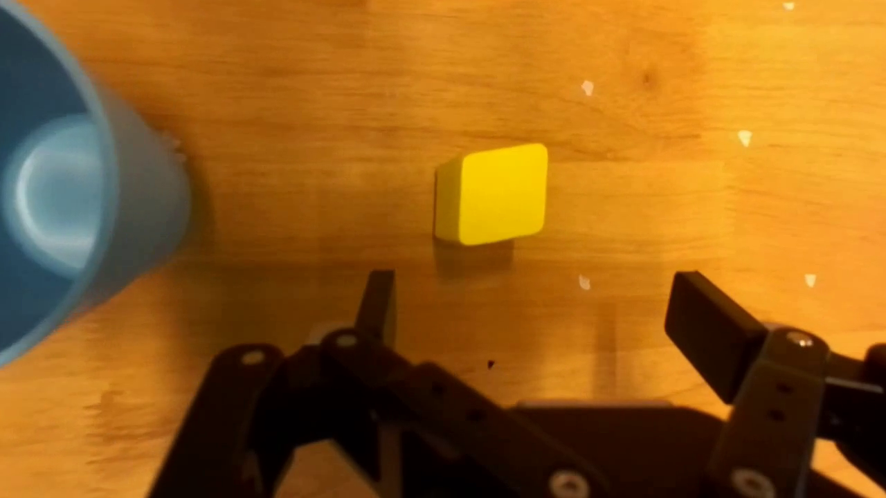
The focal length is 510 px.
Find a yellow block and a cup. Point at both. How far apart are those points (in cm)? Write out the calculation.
Yellow block: at (493, 180), depth: about 16.4 cm
Cup: at (78, 154), depth: about 17.1 cm
Offset in the image plane: about 13.9 cm
Depth offset = 17.1 - 16.4 = 0.7 cm
Straight-line distance = sqrt(offset in the image plane^2 + depth offset^2) = sqrt(13.9^2 + 0.7^2) = 13.9 cm
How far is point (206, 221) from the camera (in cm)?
18.4
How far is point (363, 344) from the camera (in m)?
0.113
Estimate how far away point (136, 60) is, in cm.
17.9
